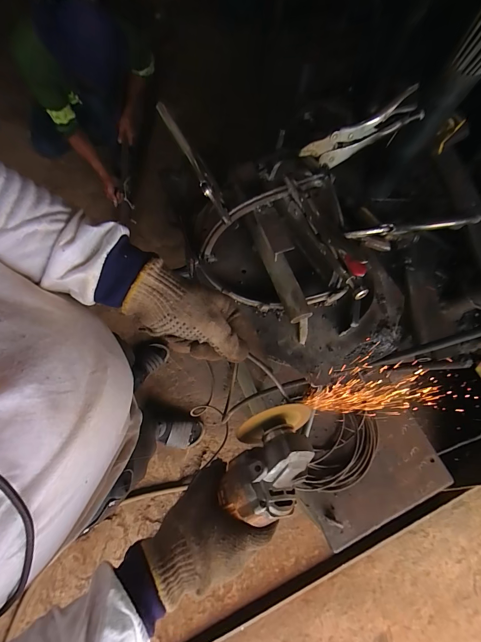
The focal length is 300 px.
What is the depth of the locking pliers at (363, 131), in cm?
39.9
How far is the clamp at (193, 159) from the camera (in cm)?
38.2
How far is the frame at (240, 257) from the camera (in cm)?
41.7
